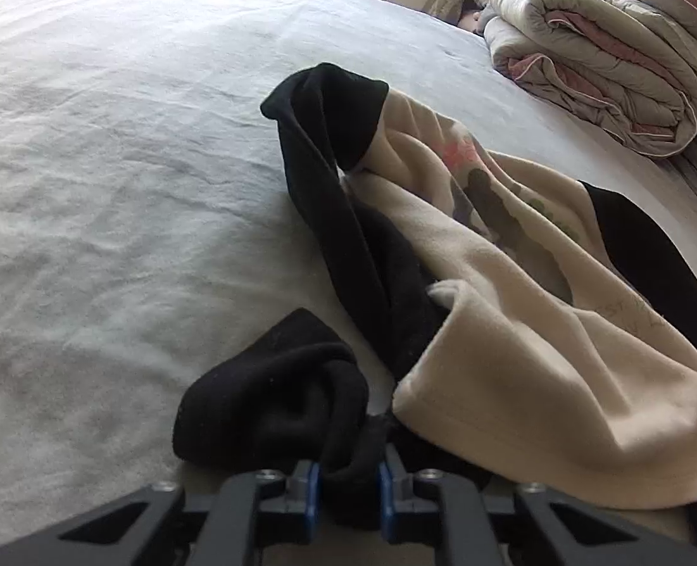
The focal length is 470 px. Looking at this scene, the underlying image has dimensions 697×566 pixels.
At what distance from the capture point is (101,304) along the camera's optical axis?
0.591 feet

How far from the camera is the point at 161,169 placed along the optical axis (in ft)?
0.86

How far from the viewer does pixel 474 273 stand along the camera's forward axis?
0.692ft

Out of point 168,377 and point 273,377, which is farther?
point 168,377

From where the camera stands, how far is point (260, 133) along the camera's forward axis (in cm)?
33.1

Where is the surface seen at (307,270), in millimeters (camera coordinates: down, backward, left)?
(-6, -238, 20)

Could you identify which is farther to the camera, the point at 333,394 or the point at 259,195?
the point at 259,195

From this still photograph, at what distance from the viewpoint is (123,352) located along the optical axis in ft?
0.55

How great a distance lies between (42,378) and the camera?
0.480 feet

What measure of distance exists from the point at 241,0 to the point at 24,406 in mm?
769

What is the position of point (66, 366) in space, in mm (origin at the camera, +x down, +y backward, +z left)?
(28, -154, 106)

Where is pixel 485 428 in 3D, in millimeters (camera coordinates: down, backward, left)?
(52, -162, -50)

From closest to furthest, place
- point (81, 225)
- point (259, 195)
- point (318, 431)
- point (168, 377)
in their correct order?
1. point (318, 431)
2. point (168, 377)
3. point (81, 225)
4. point (259, 195)

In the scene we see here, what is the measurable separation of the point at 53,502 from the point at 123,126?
250 millimetres

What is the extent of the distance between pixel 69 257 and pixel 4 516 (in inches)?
4.79

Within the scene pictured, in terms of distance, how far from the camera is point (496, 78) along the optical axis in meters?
0.81

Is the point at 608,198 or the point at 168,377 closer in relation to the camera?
the point at 168,377

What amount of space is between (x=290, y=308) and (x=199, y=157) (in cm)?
13.4

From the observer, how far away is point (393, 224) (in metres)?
0.22

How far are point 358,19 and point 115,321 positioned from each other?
0.83 meters

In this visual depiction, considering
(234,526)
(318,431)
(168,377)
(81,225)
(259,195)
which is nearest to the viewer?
(234,526)

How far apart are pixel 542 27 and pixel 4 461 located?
100.8cm

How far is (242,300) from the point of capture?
20.9 cm
